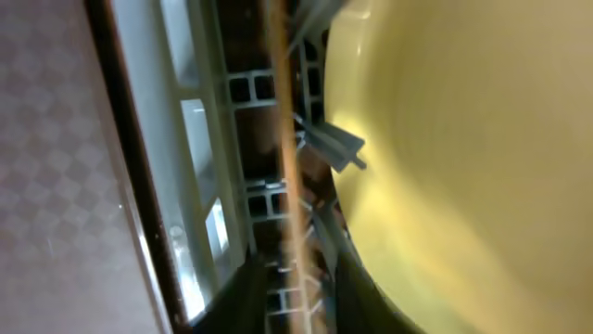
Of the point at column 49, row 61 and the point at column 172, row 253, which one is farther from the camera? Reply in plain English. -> Of the point at column 172, row 253 and the point at column 49, row 61, the more distant from the viewpoint is the point at column 172, row 253.
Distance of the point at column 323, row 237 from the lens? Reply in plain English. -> The photo places the point at column 323, row 237 at a depth of 16.1 centimeters.
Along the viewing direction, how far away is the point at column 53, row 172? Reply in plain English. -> Measured from the camera, the point at column 53, row 172 is 17.6 centimeters away.
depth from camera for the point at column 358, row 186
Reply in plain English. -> The camera sees the point at column 358, row 186 at a depth of 17.5 centimeters.
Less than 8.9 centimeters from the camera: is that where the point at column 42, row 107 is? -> No.
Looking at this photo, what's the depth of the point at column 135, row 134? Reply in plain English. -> The depth at the point at column 135, row 134 is 17.6 centimeters.
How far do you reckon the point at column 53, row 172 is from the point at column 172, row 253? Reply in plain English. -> A straight line from the point at column 53, row 172 to the point at column 172, row 253 would be 8.5 centimeters long.
